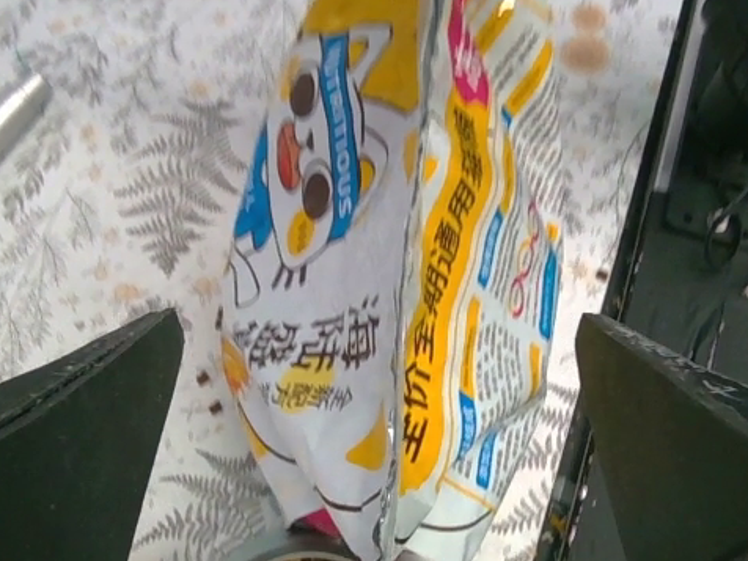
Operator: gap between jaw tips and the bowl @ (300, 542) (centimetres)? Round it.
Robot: 26
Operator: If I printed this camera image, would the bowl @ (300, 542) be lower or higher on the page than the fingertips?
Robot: lower
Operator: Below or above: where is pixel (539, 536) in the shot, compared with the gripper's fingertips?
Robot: below
